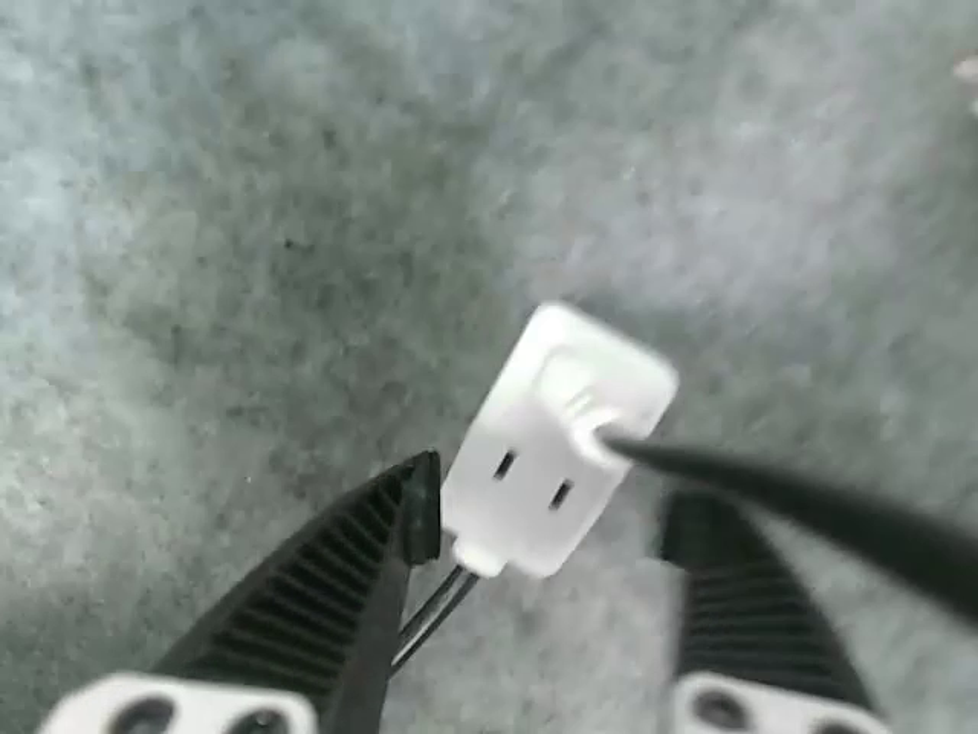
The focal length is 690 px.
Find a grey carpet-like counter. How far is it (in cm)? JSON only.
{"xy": [229, 184], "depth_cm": 15.1}
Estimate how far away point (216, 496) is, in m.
0.157
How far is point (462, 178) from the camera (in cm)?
14.4
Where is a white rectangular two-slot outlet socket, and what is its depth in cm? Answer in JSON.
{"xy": [557, 436], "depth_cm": 14.4}
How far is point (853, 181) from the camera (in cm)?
13.7
